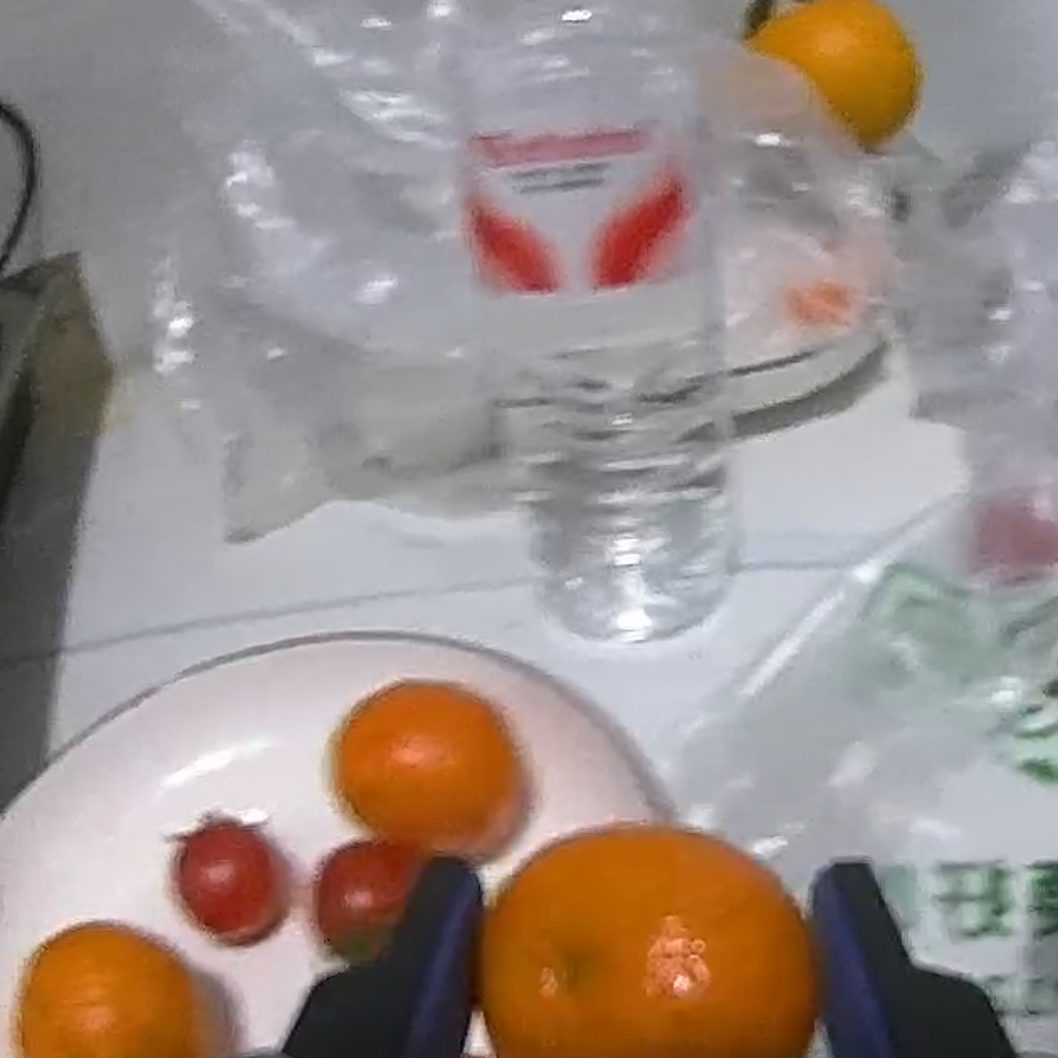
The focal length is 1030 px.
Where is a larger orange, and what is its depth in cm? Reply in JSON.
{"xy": [642, 961], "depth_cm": 10.3}
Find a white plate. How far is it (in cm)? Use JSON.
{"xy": [230, 734], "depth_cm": 25.8}
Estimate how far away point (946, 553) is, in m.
0.266
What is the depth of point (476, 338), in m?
0.295
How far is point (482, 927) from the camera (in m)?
0.115
